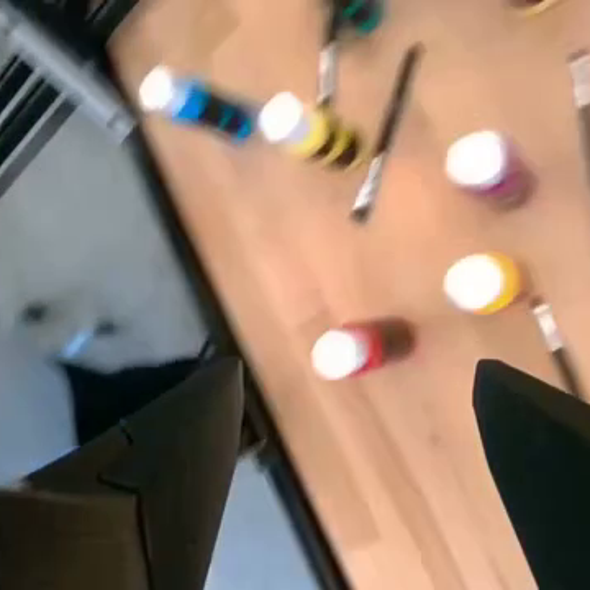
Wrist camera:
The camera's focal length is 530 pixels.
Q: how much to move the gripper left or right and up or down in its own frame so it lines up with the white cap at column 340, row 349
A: Right 0.004m and down 0.087m
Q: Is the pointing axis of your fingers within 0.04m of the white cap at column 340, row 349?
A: Nope
